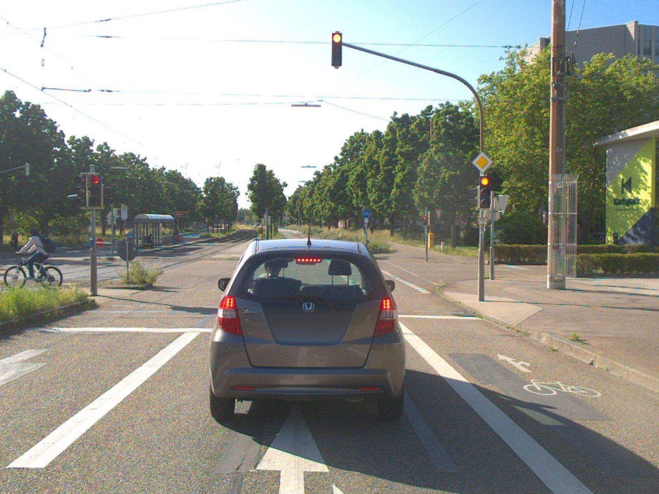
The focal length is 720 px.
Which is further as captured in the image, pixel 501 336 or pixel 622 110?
pixel 622 110

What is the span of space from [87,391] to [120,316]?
733 cm

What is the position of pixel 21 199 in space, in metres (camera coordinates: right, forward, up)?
(-28.39, 65.97, 4.20)

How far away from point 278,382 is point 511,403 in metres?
2.44

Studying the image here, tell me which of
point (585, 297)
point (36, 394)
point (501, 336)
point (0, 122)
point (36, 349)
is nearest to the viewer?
point (36, 394)

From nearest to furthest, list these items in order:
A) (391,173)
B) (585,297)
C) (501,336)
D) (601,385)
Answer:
1. (601,385)
2. (501,336)
3. (585,297)
4. (391,173)

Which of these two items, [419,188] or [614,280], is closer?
[614,280]

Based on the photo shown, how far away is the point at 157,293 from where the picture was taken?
20.4m

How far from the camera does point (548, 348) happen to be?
1081 centimetres

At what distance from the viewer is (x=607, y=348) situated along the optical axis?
9887 millimetres

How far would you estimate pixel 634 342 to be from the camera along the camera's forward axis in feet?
34.7

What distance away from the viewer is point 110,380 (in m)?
7.83

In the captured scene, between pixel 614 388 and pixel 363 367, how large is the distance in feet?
11.5

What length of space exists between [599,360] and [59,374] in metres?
6.82

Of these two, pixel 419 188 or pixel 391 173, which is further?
pixel 391 173

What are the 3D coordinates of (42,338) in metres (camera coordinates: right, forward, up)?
(-4.42, 11.04, -1.34)

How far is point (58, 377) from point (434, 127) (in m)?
49.4

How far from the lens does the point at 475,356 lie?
982 centimetres

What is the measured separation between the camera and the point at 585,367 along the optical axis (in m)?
9.19

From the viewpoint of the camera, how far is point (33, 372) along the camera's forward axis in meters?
8.23

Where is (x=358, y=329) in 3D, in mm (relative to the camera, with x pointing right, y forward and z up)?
(234, 5708, -628)

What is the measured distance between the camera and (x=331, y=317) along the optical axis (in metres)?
5.83

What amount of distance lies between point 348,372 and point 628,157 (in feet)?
165
